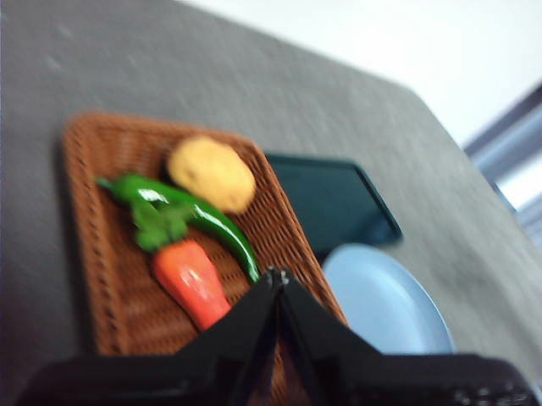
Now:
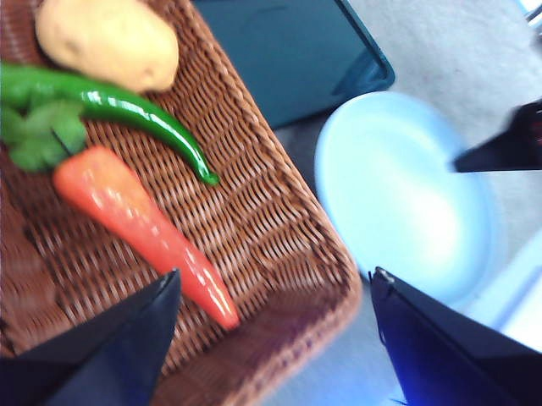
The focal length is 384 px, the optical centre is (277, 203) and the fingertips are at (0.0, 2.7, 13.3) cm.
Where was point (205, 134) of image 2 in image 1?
[261, 251]
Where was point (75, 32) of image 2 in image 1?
[196, 166]
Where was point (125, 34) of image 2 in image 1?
[226, 173]
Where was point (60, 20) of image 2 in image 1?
[188, 158]
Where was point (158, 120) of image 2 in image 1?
[231, 233]
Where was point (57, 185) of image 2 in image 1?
[158, 262]
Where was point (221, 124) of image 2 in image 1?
[275, 244]
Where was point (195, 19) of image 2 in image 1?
[269, 171]
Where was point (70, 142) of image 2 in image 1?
[175, 234]
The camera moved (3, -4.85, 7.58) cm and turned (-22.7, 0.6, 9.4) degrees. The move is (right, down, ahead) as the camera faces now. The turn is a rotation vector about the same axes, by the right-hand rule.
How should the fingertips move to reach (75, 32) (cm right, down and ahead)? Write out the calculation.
Match in image 1: (196, 166)
Lens distortion: small
With the camera's turn undone = (196, 166) rotated by (22.7, -0.6, -9.4) degrees = (163, 15)
Disparity in x = 163 − 75 = 88 px
Pixels from centre = 163 − 277 = -114 px
Depth = (focal length × move right − pixels from centre × move ahead) / disparity = (384 × 3 − (-114) × 7.58) / 88 = (1152 − (-864.12)) / 88 = 2016.12 / 88 = 22.9 cm
Right of the camera = (x − centre x) × depth / focal length = (75 − 277) × 22.9 / 384 = -12.0 cm
Down from the camera = (y − centre y) × depth / focal length = (32 − 203) × 22.9 / 384 = -10.2 cm
From the fingertips = (right, down, depth) − fingertips = (-12.0, -10.2, 22.9) − (0.0, 2.7, 13.3) = (-12.0, -12.9, 9.6) cm
Between the fingers? no
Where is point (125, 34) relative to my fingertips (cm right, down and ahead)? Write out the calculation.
Match in image 1: (226, 173)
Lens distortion: small
With the camera's turn undone = (226, 173) rotated by (22.7, -0.6, -9.4) degrees = (197, 17)
Disparity in x = 197 − 125 = 72 px
Pixels from centre = 197 − 277 = -80 px
Depth = (focal length × move right − pixels from centre × move ahead) / disparity = (384 × 3 − (-80) × 7.58) / 72 = (1152 − (-606.4)) / 72 = 1758.4 / 72 = 24.4 cm
Right of the camera = (x − centre x) × depth / focal length = (125 − 277) × 24.4 / 384 = -9.7 cm
Down from the camera = (y − centre y) × depth / focal length = (34 − 203) × 24.4 / 384 = -10.7 cm
From the fingertips = (right, down, depth) − fingertips = (-9.7, -10.7, 24.4) − (0.0, 2.7, 13.3) = (-9.7, -13.4, 11.1) cm
Between the fingers? no
